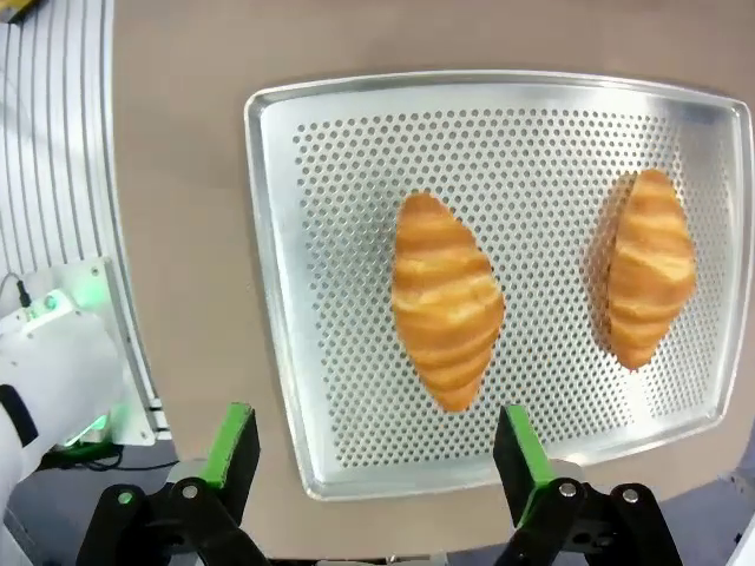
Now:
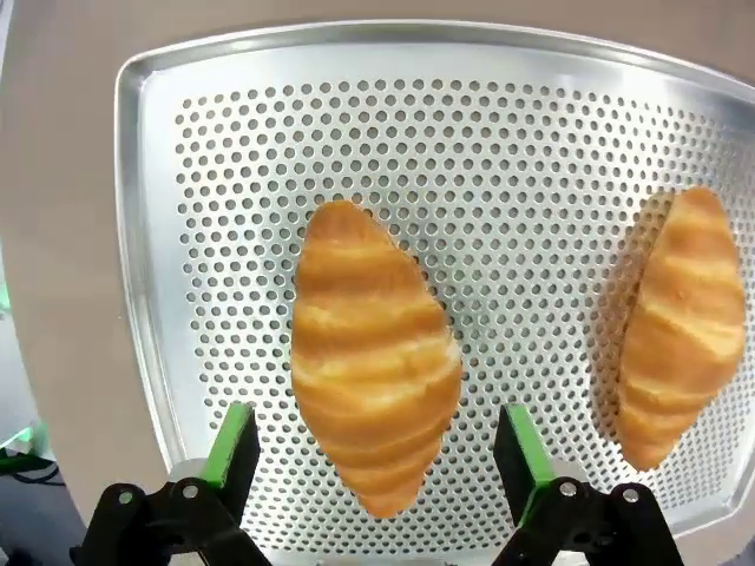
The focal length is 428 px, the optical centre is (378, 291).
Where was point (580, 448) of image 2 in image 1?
[587, 359]
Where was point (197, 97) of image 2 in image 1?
[309, 123]
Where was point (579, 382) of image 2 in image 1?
[580, 308]
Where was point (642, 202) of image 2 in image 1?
[613, 181]
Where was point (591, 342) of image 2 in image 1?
[586, 279]
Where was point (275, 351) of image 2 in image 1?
[373, 299]
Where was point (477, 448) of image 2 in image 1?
[514, 361]
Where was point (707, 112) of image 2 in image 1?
[659, 114]
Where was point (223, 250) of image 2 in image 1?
[335, 231]
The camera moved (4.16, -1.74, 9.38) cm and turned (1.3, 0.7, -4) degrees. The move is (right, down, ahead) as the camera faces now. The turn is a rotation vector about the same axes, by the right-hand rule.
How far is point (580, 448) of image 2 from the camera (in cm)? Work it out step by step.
Same point in image 1: (587, 359)
Lens distortion: too large to triangulate
Depth by eye ≈ 21.1 cm
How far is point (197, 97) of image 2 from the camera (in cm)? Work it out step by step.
Same point in image 1: (309, 123)
Lens distortion: too large to triangulate
Depth by eye ≈ 16.9 cm
